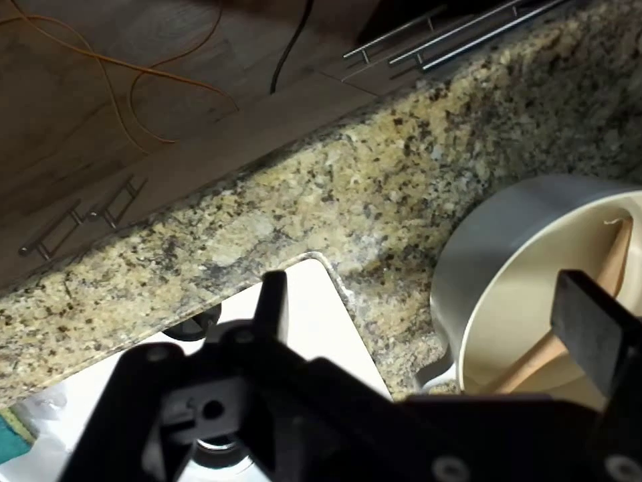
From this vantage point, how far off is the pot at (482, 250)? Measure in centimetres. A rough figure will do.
38
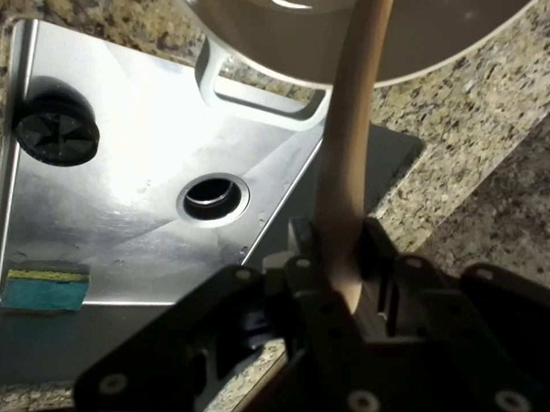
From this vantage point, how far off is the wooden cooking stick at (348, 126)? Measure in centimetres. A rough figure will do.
17
